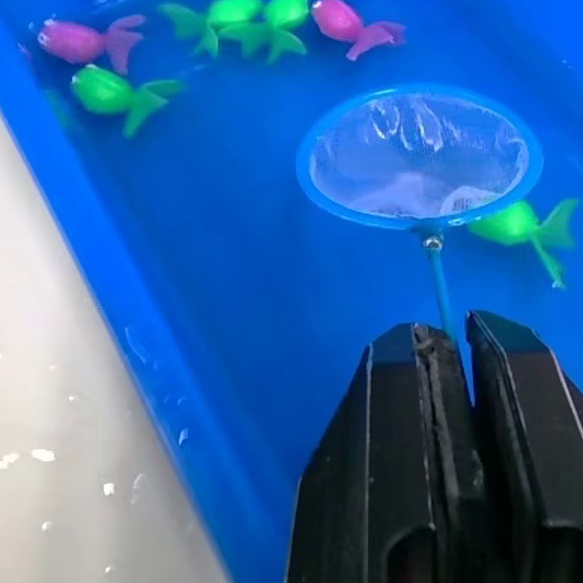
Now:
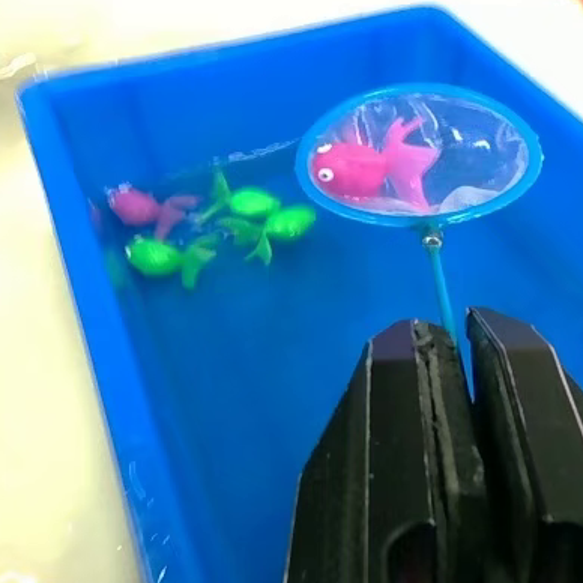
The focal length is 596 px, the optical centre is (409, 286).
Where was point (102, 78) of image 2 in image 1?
out of view
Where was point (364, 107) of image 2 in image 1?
moved
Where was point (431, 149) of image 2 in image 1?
moved
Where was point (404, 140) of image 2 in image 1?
moved
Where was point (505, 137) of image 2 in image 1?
moved
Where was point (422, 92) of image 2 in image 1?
moved
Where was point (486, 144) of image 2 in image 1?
moved
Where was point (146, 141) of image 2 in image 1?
out of view
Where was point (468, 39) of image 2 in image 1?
out of view
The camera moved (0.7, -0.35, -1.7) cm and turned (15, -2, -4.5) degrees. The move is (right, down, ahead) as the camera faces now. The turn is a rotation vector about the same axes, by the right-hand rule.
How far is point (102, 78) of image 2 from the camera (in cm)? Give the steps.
In image 1: out of view, so can't triangulate
Estimated depth ≈ 23.7 cm
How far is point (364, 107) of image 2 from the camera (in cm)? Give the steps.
In image 1: it moved, so can't triangulate
Estimated depth ≈ 20.3 cm
